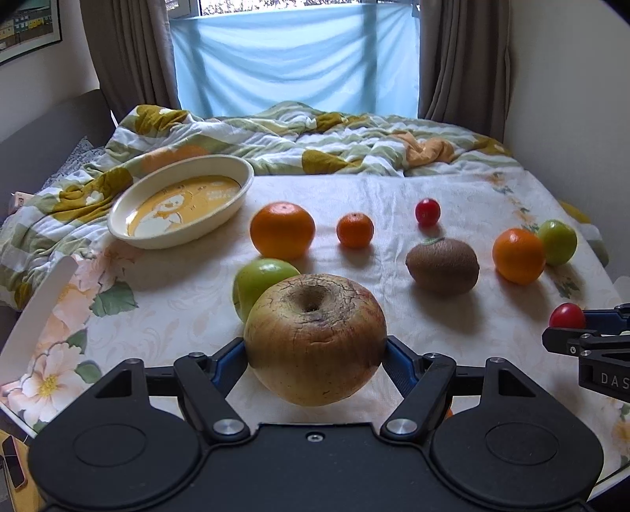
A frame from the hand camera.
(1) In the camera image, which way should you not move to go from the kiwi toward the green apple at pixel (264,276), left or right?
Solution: Right.
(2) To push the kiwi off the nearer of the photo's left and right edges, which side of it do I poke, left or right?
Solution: Left.
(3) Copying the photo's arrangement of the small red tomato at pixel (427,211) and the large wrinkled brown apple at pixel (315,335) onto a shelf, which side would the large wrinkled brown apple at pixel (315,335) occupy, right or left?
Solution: Left.
